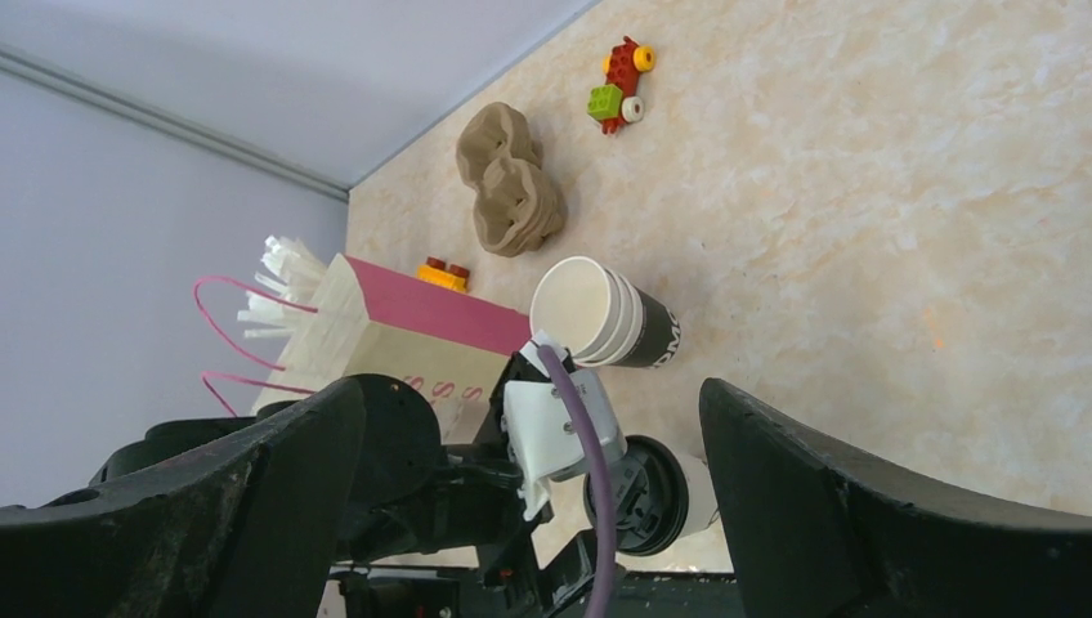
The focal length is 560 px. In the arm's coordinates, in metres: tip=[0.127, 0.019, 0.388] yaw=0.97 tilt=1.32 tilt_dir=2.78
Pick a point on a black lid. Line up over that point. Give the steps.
Black lid: pixel (647, 473)
Where the gripper would land: (884, 473)
Offset right in the picture ≈ -0.131 m
Offset up in the picture ≈ 0.001 m
Picture right, in the arm's axes = (cos(yaw), sin(yaw)) = (cos(0.97), sin(0.97)) = (0.565, 0.825)
Picture up, in the arm's axes = (-sin(yaw), cos(yaw)) = (-0.825, 0.565)
Move = offset right * picture right + offset up * picture up = -0.131 * (0.565, 0.825) + 0.001 * (-0.825, 0.565) = (-0.075, -0.108) m
Target = tip + move = (0.127, 0.019) + (-0.075, -0.108) = (0.052, -0.089) m
Length of the move = sqrt((-0.075)^2 + (-0.108)^2) = 0.131 m
Already lined up (within 0.02 m)? 0.131 >= 0.02, so no
